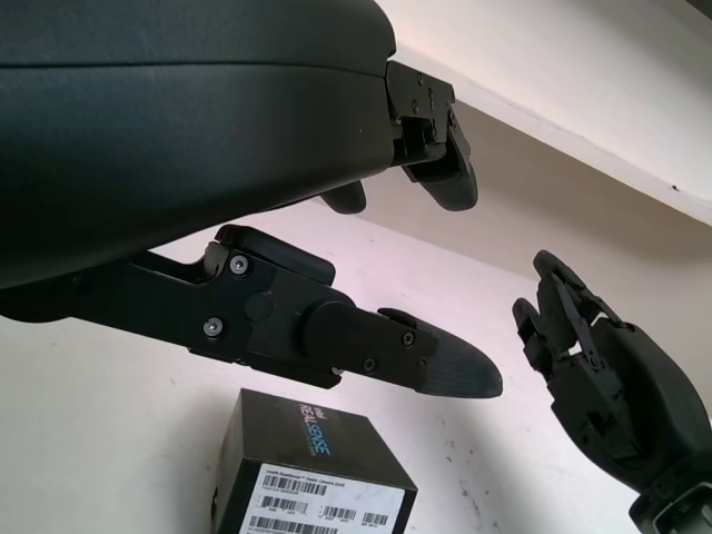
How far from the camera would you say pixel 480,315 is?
approximately 62.4 cm
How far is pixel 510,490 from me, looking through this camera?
approximately 35.1 cm
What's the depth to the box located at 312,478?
approximately 19.7 cm
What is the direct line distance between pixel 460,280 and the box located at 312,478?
approximately 55.0 cm
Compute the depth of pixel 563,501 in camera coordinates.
approximately 36.7 cm
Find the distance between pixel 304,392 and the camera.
approximately 35.1 cm
